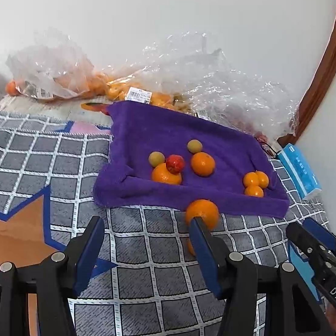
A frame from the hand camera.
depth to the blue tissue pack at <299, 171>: 37.5 cm
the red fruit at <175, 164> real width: 2.4 cm
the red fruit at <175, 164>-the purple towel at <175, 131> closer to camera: the red fruit
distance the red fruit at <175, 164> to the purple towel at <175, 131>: 16.3 cm
